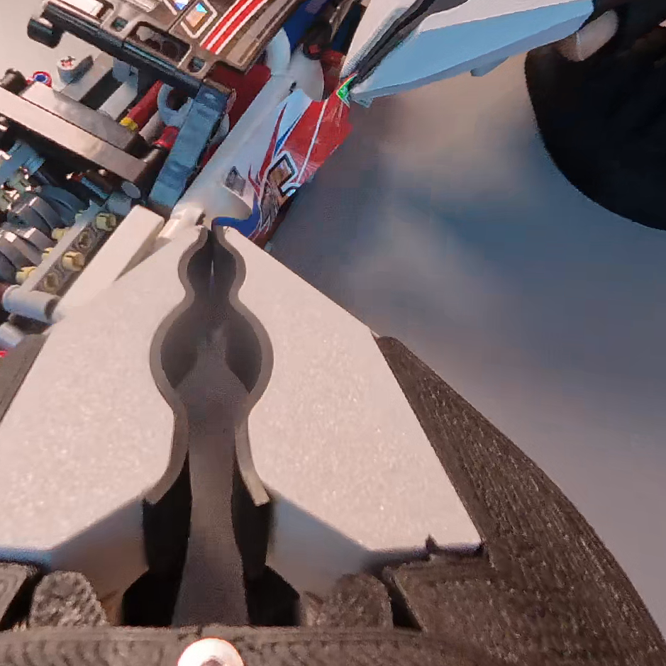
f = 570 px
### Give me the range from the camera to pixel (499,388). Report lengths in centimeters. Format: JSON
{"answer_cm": 21.7}

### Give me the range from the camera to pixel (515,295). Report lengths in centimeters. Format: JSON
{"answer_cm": 23.9}

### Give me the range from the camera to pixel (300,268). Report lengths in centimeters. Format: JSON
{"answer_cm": 21.0}

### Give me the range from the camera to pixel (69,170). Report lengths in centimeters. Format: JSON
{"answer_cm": 14.1}

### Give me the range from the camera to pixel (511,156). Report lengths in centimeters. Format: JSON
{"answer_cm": 27.5}

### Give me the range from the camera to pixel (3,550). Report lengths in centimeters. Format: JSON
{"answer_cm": 6.0}

